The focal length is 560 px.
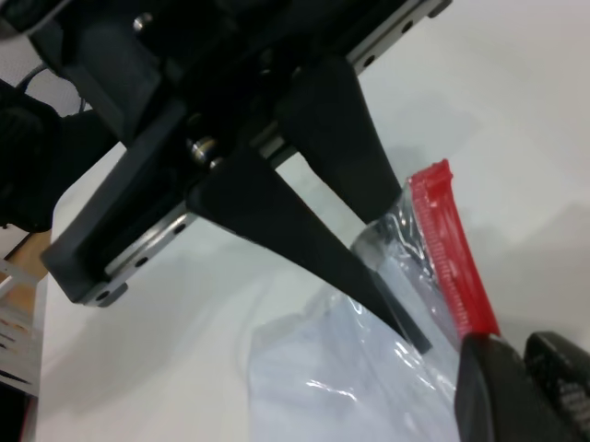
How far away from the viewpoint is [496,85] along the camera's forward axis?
1.109ft

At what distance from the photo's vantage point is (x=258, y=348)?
1.120ft

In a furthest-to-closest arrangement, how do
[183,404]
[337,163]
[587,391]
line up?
[183,404], [337,163], [587,391]

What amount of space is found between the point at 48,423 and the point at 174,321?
0.14 meters

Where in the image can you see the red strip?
(447, 245)

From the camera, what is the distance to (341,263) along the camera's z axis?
16.0cm

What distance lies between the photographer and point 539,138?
0.30 metres

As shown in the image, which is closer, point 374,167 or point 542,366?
point 542,366

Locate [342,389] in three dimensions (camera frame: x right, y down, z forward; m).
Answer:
(0.027, 0.084, 0.286)

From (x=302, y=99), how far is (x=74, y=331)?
403 millimetres

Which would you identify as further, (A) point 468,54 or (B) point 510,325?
(A) point 468,54

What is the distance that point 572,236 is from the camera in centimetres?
26.0

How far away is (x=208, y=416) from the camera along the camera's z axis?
0.34m

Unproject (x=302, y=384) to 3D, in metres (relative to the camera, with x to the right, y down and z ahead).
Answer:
(0.007, 0.086, 0.305)

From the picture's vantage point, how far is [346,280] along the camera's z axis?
15.9 cm

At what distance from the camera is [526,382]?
0.10m

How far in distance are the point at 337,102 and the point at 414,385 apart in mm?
155

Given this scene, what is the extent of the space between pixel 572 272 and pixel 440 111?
14.3cm
